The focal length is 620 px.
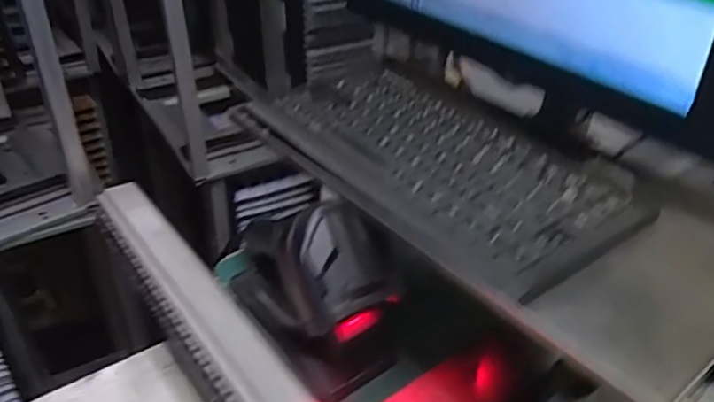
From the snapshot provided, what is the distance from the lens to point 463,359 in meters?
0.480

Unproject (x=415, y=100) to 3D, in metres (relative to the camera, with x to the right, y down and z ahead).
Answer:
(0.048, -0.084, 0.515)

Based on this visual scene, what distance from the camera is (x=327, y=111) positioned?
502 millimetres

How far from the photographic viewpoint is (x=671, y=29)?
33.6 centimetres

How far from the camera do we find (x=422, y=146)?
1.509 feet

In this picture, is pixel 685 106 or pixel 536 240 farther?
pixel 536 240

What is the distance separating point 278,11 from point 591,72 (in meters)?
0.427

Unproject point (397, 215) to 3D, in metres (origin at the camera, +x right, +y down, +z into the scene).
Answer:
(0.027, 0.010, 0.416)

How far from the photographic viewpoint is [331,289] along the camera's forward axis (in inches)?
16.04

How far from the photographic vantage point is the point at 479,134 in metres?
0.477

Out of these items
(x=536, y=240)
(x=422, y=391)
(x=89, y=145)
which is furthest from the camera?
(x=89, y=145)

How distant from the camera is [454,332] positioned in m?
0.480

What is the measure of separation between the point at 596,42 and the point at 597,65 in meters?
0.014

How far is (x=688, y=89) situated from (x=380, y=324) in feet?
0.836

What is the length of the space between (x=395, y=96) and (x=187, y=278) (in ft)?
0.836

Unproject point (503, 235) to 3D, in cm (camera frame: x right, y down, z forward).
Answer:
(9.0, 2.1, 38.0)

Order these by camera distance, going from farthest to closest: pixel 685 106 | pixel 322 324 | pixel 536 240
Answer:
pixel 322 324
pixel 536 240
pixel 685 106

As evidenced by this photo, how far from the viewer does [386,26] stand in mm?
595

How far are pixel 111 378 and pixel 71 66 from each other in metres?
0.538

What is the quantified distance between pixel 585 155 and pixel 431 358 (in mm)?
195

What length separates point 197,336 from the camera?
523mm

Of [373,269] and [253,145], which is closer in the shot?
[373,269]

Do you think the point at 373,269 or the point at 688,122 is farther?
the point at 373,269
